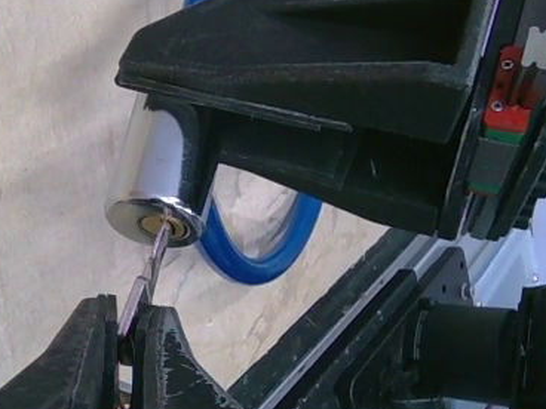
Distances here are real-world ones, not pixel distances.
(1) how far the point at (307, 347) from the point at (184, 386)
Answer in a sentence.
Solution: A straight line from the point at (307, 347) to the point at (184, 386) would be 0.285 metres long.
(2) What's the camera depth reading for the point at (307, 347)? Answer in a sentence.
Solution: The point at (307, 347) is at a depth of 0.370 metres.
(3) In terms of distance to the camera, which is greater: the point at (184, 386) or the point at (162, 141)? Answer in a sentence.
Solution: Of the point at (184, 386) and the point at (162, 141), the one sitting further away is the point at (162, 141).
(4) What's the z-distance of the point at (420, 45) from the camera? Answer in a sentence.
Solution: The depth of the point at (420, 45) is 0.144 metres.
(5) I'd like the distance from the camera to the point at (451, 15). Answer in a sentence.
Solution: The distance between the lens and the point at (451, 15) is 0.139 metres.
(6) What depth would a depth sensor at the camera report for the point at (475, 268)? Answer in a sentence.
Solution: Relative to the camera, the point at (475, 268) sits at a depth of 0.581 metres.
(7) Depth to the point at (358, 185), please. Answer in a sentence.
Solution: The point at (358, 185) sits 0.171 metres from the camera.
